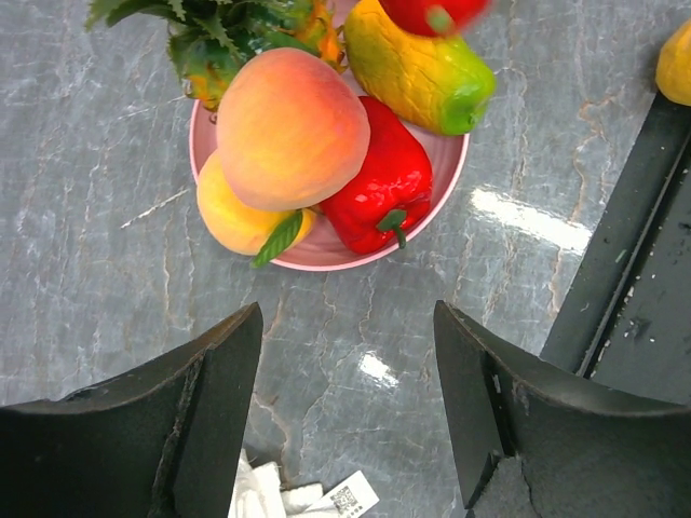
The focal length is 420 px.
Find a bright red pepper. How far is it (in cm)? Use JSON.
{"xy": [384, 200], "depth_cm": 24.1}
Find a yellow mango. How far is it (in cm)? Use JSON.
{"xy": [673, 75], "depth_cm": 26.3}
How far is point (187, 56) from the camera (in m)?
0.218
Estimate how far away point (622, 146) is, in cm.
29.0
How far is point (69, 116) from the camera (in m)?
0.359
